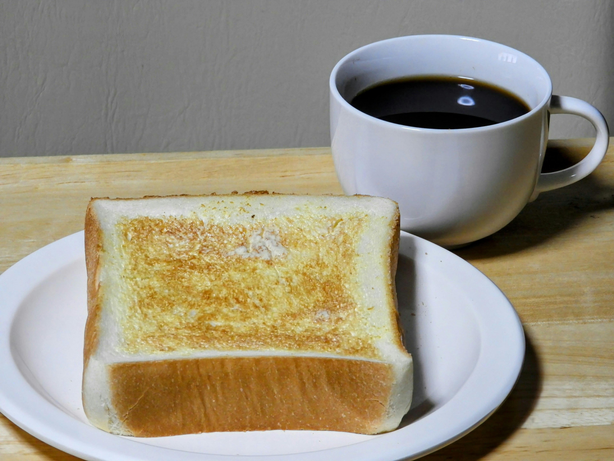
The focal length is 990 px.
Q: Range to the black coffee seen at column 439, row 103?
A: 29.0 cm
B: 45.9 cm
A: B
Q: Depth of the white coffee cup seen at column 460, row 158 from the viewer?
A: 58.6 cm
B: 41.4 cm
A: B
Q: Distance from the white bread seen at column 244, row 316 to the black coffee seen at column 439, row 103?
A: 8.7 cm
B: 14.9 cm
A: B
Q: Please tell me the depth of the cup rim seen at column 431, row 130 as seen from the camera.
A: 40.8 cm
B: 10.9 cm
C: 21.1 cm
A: A
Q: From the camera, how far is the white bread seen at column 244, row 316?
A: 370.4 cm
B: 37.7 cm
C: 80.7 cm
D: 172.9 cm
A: B
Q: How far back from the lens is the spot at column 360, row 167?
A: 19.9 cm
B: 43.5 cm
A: B
